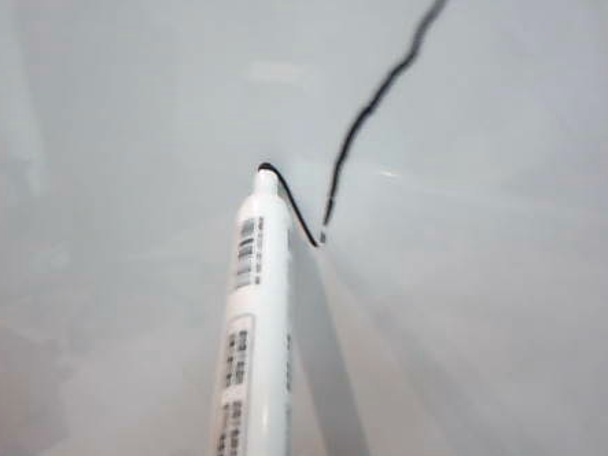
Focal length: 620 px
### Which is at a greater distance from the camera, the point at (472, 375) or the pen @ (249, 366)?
point at (472, 375)

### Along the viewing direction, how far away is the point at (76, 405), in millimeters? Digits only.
345

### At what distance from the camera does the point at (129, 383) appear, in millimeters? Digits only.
294

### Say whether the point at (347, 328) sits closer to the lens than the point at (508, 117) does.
no

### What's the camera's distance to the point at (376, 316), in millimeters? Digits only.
176

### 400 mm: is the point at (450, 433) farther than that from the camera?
no

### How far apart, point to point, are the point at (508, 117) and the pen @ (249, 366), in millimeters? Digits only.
75

